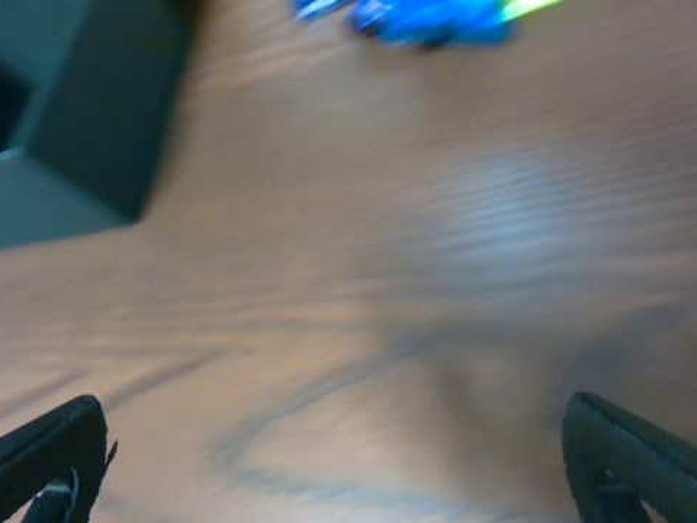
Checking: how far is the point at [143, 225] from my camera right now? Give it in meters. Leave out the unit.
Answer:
0.284
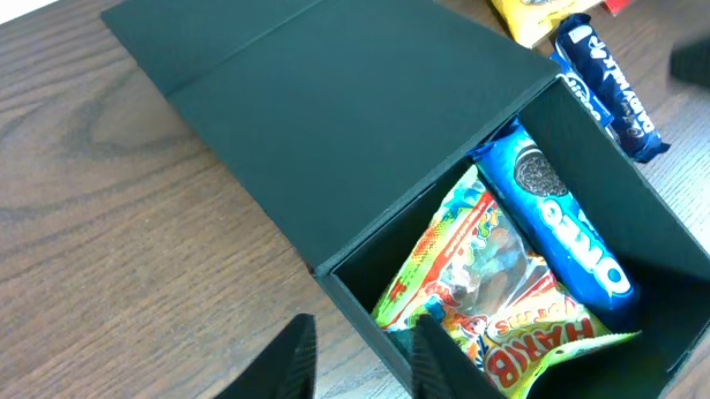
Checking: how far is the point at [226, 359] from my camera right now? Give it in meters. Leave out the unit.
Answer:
0.246
